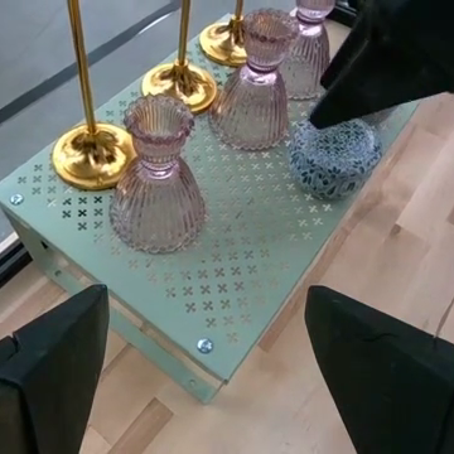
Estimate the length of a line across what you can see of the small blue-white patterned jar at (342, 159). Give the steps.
Real size ~ 6.1 cm
Opposite edges: (290, 161), (380, 159)
Size in pixels = sqrt((380 - 290)**2 + (161 - 159)**2) = 90 px
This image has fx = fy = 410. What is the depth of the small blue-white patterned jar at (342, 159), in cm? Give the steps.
Distance from the camera = focal length * real size / size in pixels = 410 * 6.1 / 90 = 27.8 cm
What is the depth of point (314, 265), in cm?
43.3
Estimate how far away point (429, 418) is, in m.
0.06
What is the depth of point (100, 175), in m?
0.30
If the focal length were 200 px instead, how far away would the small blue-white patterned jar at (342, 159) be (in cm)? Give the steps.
Distance from the camera = focal length * real size / size in pixels = 200 * 6.1 / 90 = 13.6 cm
